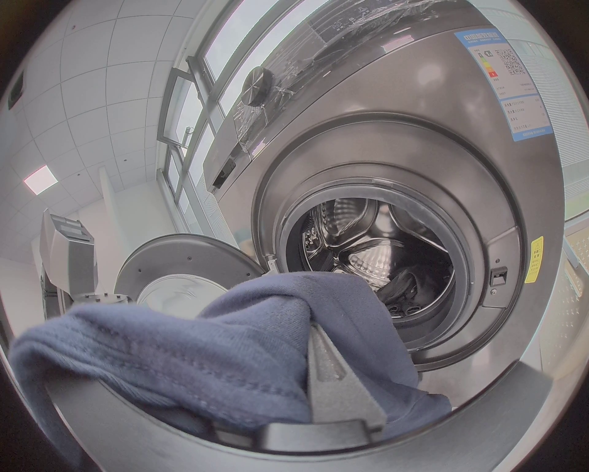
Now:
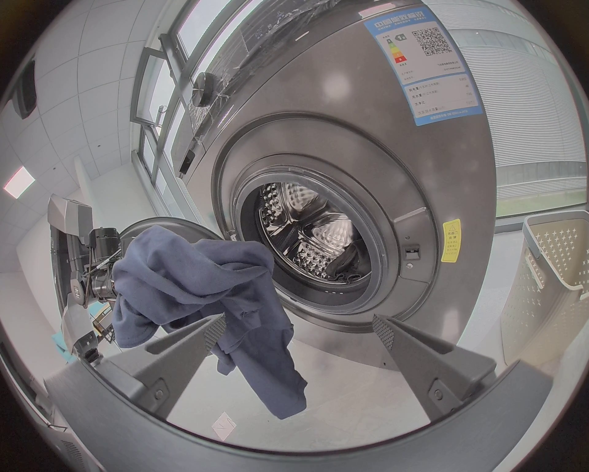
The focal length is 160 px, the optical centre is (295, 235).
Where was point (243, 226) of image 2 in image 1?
[287, 250]
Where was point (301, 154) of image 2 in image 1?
[387, 163]
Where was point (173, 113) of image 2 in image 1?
[199, 135]
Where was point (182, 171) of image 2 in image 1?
[216, 185]
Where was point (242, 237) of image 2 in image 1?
[284, 263]
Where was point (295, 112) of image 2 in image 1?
[387, 113]
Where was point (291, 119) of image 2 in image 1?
[381, 120]
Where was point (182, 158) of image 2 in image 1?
[217, 170]
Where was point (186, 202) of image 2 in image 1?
[208, 223]
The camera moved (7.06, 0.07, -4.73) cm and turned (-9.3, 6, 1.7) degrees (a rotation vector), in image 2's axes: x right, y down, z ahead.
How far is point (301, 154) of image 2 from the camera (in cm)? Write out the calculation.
Match in image 1: (387, 163)
Lens distortion: too large to triangulate
Depth ≈ 18.5 cm
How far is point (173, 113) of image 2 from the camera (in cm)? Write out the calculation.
Match in image 1: (199, 135)
Lens distortion: too large to triangulate
Depth ≈ 123.1 cm
